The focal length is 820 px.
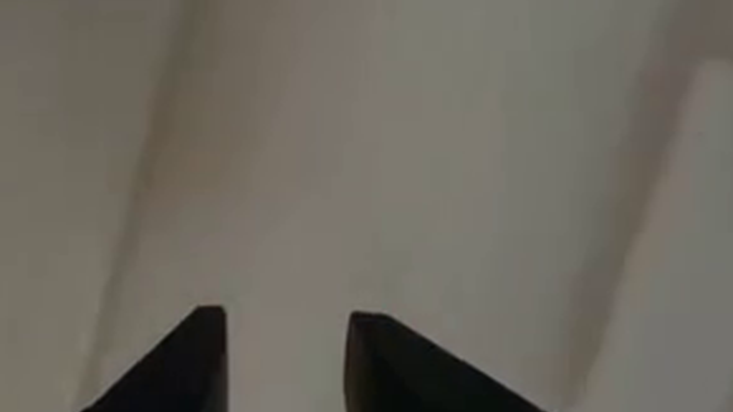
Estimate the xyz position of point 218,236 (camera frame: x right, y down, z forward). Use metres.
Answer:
(-0.038, 0.008, 0.206)

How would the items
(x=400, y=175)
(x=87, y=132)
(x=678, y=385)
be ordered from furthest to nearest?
(x=678, y=385) > (x=400, y=175) > (x=87, y=132)

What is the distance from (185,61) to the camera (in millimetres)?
196

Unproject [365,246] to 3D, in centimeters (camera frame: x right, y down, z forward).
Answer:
(-0.1, 1.1, 22.0)

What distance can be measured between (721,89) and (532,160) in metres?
0.058

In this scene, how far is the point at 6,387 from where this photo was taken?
0.644 ft

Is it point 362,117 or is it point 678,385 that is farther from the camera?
point 678,385

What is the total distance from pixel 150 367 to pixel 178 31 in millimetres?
128

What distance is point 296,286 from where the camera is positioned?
0.216 metres

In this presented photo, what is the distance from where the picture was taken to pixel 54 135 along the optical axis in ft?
0.619

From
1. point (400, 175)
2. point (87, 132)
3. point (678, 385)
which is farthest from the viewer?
point (678, 385)

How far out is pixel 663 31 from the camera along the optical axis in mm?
235

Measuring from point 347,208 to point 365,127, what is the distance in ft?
0.070

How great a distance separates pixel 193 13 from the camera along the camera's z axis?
0.194m

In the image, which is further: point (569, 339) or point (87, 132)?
point (569, 339)

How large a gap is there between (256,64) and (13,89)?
0.194 feet

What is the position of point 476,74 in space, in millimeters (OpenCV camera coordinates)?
(27, -34, 220)

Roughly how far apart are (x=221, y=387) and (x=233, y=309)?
12.5 centimetres

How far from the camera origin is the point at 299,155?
0.687 feet

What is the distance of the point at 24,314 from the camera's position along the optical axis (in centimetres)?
19.4

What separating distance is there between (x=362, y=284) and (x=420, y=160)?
36mm

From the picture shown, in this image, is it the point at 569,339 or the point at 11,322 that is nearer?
the point at 11,322

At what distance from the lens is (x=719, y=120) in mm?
246
